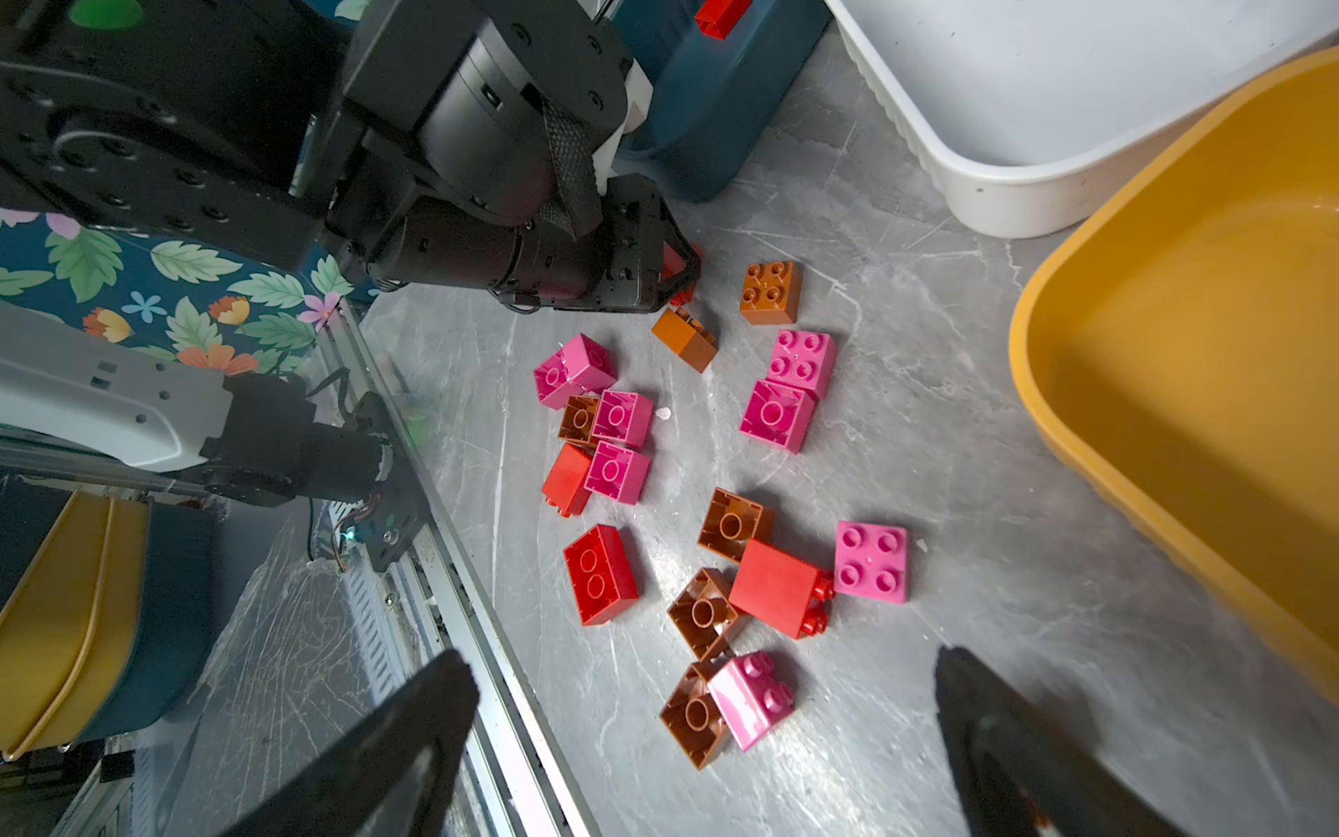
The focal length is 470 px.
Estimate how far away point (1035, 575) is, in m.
0.204
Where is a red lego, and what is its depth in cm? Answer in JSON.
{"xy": [778, 585], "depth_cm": 22.7}
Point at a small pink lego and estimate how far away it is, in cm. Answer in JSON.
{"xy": [755, 702], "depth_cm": 21.7}
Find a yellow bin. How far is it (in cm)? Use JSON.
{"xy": [1174, 338], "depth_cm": 20.1}
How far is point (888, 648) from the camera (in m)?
0.223
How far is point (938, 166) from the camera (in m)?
0.224
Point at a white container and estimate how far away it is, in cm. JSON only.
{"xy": [1034, 97], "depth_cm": 26.3}
